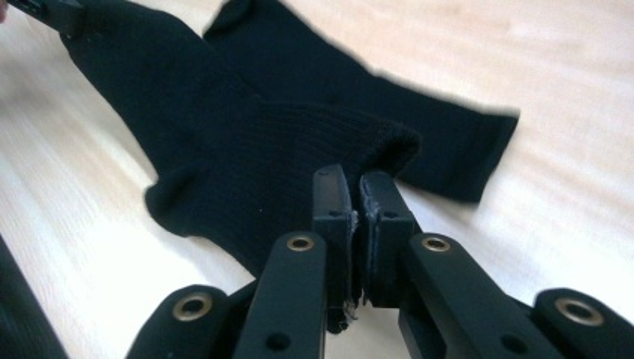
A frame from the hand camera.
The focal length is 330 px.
The z-distance from the camera to the spot at pixel (74, 240) is 199 millimeters.
A straight line from the spot at pixel (364, 21) to the spot at pixel (545, 178) would be 185 millimeters long.
Looking through the camera, the spot at pixel (373, 232) is about 78 millimeters away.
The distance between the lens and the spot at pixel (335, 80) is 241 millimeters.
Looking through the camera, the spot at pixel (323, 223) is about 75 millimeters away.
Given the spot at pixel (558, 96) and the spot at pixel (545, 178), the farther one from the lens is the spot at pixel (558, 96).
